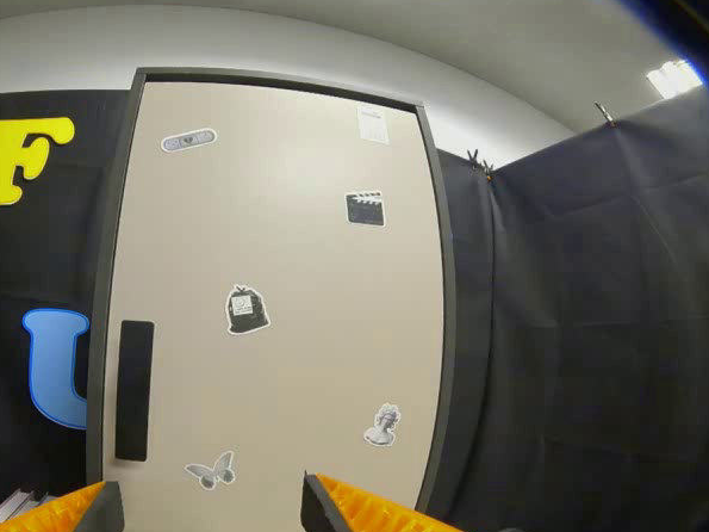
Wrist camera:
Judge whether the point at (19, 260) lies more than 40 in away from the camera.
no
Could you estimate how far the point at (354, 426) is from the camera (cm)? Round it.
33 cm
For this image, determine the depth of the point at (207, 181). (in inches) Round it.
14 in
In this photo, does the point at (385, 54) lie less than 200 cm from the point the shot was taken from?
yes
